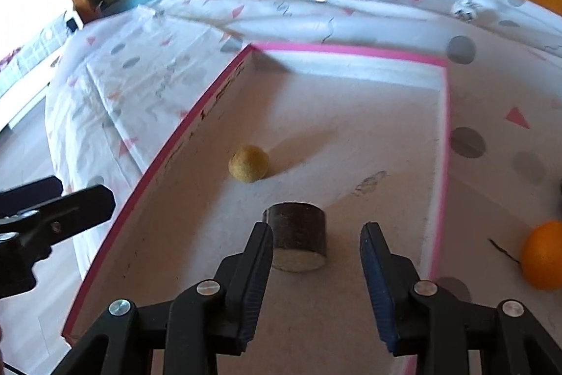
Input: Quick one: is the yellow ball under 4 cm wide?
Output: Yes
Input: How far does the brown chunk at (x=296, y=230) sit from the yellow ball at (x=249, y=163)? Tell me briefly.
Output: Best guess: 6.6 cm.
Input: the brown chunk vs the yellow ball, which is further away
Answer in a sentence.
Output: The yellow ball is the farther one.
Input: For this image, determine the depth of the pink tray. Tell me briefly.
Output: Depth: 20.5 cm.
